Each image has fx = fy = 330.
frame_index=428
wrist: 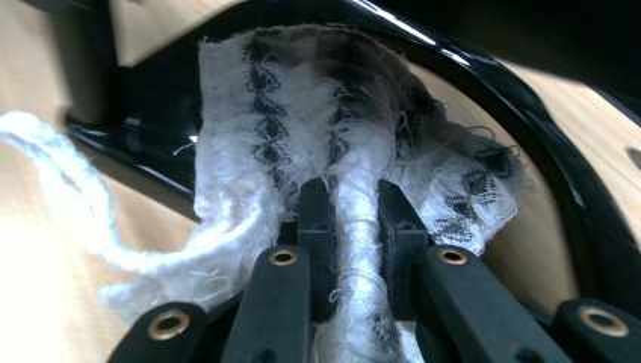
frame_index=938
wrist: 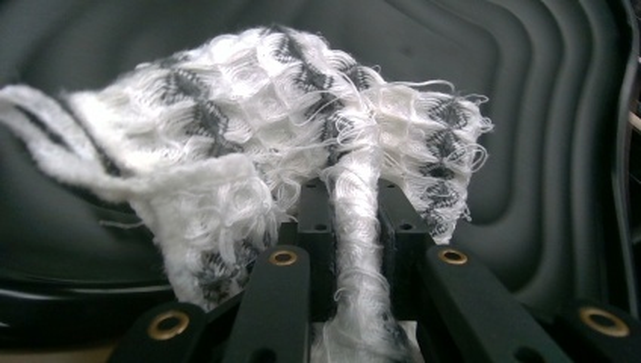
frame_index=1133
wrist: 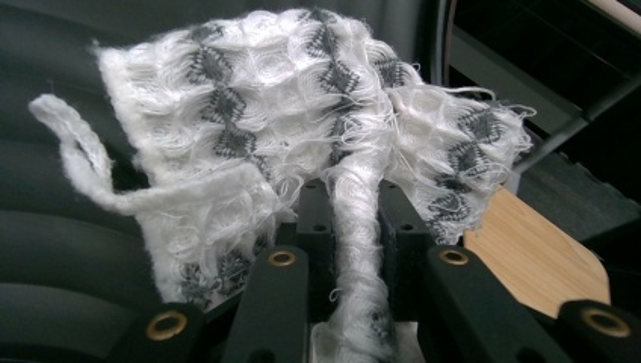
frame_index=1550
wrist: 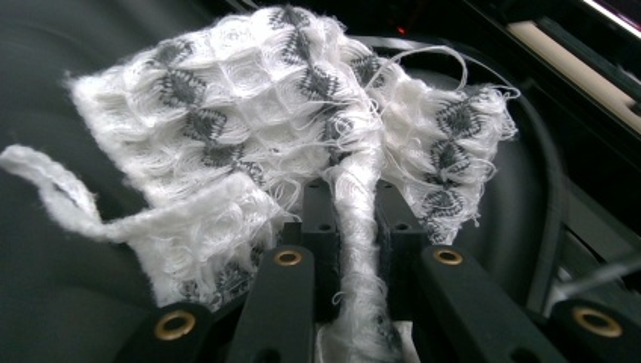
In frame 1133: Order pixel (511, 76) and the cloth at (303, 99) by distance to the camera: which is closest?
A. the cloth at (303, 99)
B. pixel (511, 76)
A
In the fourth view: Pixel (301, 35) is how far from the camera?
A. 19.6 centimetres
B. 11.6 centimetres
B
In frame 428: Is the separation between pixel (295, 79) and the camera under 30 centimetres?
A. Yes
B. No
A
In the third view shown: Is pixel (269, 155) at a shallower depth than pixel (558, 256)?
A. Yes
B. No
A
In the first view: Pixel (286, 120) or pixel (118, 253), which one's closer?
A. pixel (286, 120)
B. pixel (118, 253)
B
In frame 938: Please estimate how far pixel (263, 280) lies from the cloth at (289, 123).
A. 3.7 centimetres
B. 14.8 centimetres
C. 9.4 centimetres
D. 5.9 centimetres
D
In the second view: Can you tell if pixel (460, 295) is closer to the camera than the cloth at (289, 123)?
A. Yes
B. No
A
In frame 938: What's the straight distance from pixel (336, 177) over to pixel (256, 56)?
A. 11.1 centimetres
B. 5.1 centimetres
B
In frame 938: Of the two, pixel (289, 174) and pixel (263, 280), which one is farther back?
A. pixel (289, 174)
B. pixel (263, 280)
A
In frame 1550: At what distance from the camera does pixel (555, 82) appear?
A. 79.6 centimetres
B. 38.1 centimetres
A
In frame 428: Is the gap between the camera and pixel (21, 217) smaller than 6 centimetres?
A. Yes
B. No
B
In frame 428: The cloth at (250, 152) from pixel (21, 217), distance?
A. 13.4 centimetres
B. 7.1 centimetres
B
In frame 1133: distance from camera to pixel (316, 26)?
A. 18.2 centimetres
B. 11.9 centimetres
B
